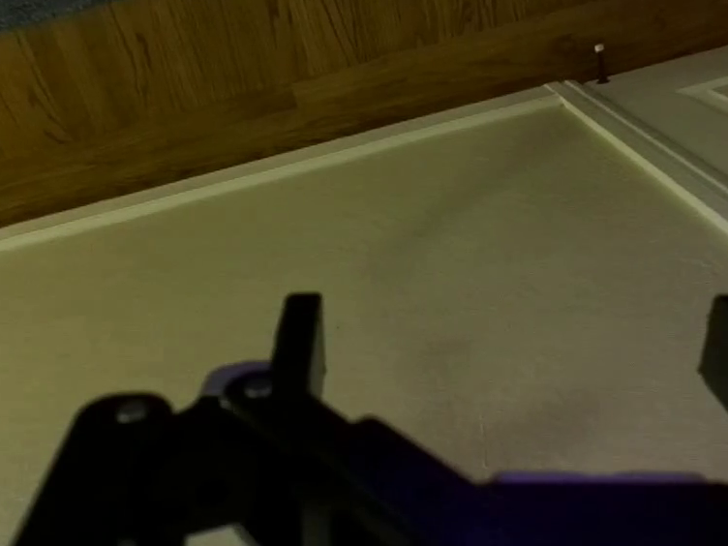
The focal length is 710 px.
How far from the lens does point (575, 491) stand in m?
0.10

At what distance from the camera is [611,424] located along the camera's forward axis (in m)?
0.57

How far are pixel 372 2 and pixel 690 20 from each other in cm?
62.2

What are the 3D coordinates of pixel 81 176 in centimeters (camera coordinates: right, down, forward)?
(-57.3, -19.6, 146.0)

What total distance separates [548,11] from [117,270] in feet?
3.02

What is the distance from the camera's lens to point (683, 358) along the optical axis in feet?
2.02

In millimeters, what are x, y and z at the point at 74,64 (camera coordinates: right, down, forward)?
(-550, -397, 1363)

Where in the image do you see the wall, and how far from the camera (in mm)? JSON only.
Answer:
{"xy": [459, 223], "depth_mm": 979}

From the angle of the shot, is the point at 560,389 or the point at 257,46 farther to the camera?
the point at 257,46

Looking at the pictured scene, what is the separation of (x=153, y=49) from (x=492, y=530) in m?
1.42

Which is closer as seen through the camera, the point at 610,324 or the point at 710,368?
the point at 710,368

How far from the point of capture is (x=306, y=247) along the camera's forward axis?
3.406 ft

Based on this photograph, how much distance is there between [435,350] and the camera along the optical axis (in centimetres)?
71.9

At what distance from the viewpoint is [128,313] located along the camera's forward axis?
99.3cm

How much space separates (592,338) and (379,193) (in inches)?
22.11

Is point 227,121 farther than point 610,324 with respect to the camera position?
Yes

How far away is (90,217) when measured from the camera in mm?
1399

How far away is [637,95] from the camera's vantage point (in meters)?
1.27
